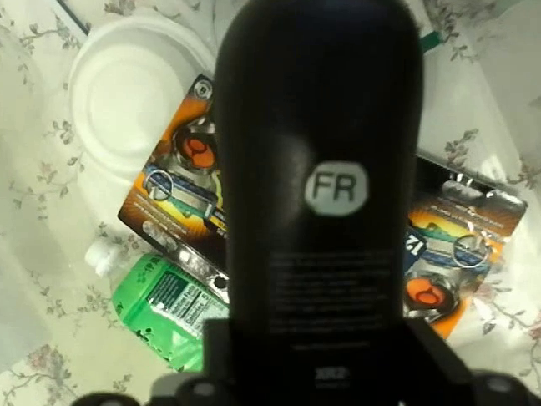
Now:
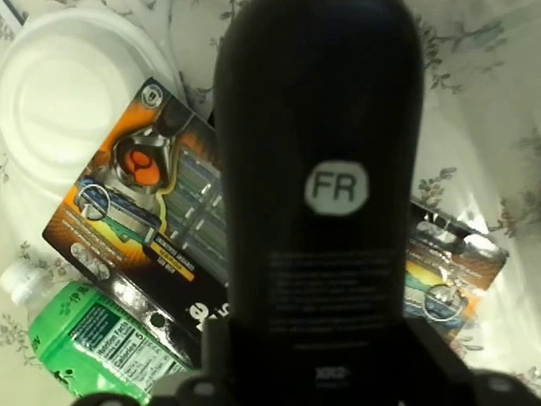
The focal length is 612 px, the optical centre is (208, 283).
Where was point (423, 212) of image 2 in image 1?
[448, 173]
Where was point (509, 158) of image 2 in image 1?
[526, 117]
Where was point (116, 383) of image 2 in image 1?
[189, 338]
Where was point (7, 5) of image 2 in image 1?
[73, 18]
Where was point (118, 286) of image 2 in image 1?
[184, 255]
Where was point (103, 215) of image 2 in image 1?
[168, 196]
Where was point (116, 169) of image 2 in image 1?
[176, 155]
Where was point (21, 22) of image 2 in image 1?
[85, 32]
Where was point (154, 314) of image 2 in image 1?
[217, 277]
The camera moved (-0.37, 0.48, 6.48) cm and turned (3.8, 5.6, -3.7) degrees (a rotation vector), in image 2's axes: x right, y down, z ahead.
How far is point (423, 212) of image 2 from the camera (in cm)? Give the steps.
Match in image 1: (448, 173)
Lens distortion: small
Corrected for the turn = (448, 173) rotated by (-3.8, -5.6, 3.7) degrees = (385, 230)
Shift in x = 385 - 423 = -38 px
Pixels from centre = 385 - 208 = 177 px
Depth = (focal length * move right - pixels from centre * move ahead) / shift = (612 * (-0.37) - 177 * 6.48) / (-38) = (-226.44 - 1146.96) / (-38) = -1373.4 / (-38) = 36.1 cm
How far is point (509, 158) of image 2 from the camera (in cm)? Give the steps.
Match in image 1: (526, 117)
Lens distortion: small
Corrected for the turn = (526, 117) rotated by (-3.8, -5.6, 3.7) degrees = (458, 184)
Shift in x = 458 - 509 = -51 px
Pixels from centre = 458 - 208 = 250 px
Depth = (focal length * move right - pixels from centre * move ahead) / shift = (612 * (-0.37) - 250 * 6.48) / (-51) = (-226.44 - 1620) / (-51) = -1846.44 / (-51) = 36.2 cm
